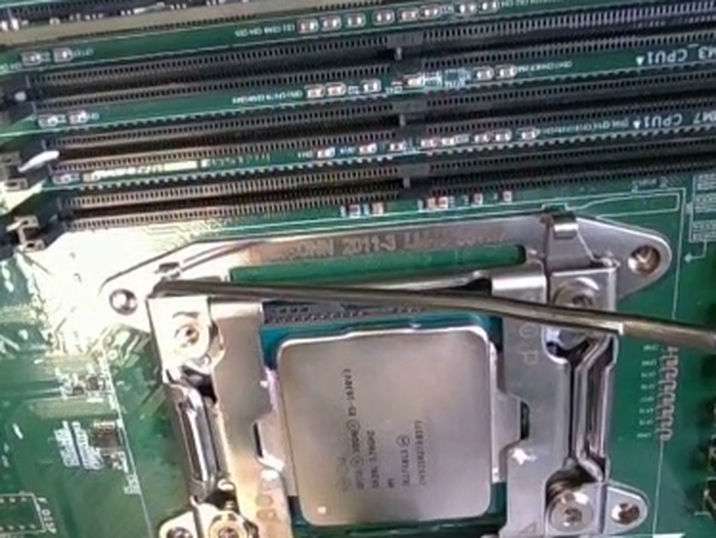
Is the motherboard located at x=0, y=471 in excess of 30 cm from the lens?
No.

Between point x=330, y=29 and point x=429, y=479, which is at greater depth?
Point x=429, y=479.

Is point x=544, y=81 nearer the camera than point x=190, y=460, or is it the reverse?
Point x=544, y=81.

i need the depth for point x=188, y=81
Round it.
12 cm.

